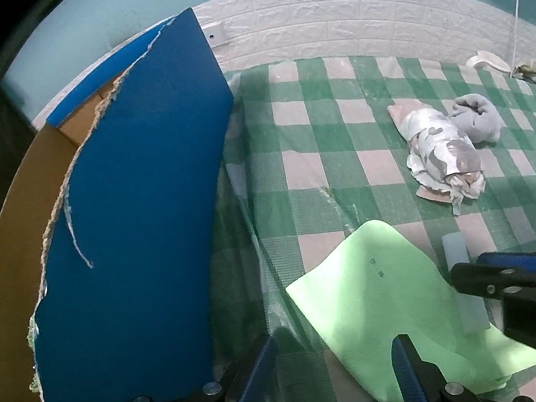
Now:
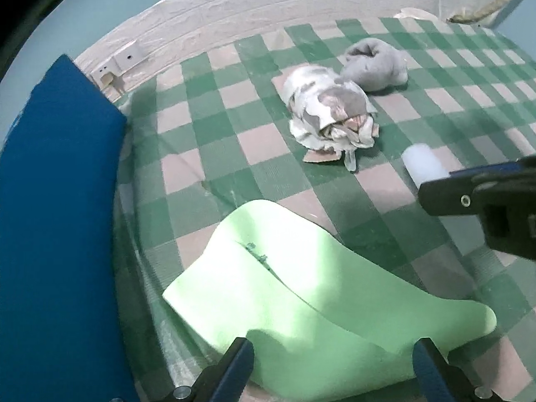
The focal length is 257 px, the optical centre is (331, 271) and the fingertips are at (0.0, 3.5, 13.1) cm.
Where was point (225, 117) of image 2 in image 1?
[345, 130]
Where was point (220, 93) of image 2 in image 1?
[337, 104]
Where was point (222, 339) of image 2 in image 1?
[338, 339]
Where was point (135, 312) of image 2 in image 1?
[235, 295]
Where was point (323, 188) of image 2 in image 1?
[431, 223]
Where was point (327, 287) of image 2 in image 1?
[429, 310]
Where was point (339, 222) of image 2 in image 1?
[441, 256]
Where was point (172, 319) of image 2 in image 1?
[290, 312]
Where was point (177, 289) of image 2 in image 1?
[304, 286]
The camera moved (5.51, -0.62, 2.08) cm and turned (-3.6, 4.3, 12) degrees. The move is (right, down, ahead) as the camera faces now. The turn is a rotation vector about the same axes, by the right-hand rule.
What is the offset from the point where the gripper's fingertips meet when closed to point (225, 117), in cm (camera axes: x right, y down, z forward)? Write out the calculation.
Same point in image 1: (345, 130)
Lens distortion: too large to triangulate
Estimated depth ≈ 16.3 cm
Right of the camera ≈ -8.3 cm
Down from the camera ≈ -12.2 cm
Offset = (right, down, depth) - fingertips = (-8.3, -12.2, 16.3) - (0.0, 3.5, 13.1) = (-8.3, -15.7, 3.2) cm
Would closing now pinch that exact spot? no
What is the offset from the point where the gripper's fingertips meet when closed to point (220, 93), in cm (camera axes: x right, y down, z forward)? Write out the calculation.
Same point in image 1: (337, 104)
Lens distortion: too large to triangulate
Estimated depth ≈ 16.8 cm
Right of the camera ≈ -9.7 cm
Down from the camera ≈ -15.6 cm
Offset = (right, down, depth) - fingertips = (-9.7, -15.6, 16.8) - (0.0, 3.5, 13.1) = (-9.7, -19.1, 3.7) cm
Would closing now pinch that exact spot? no
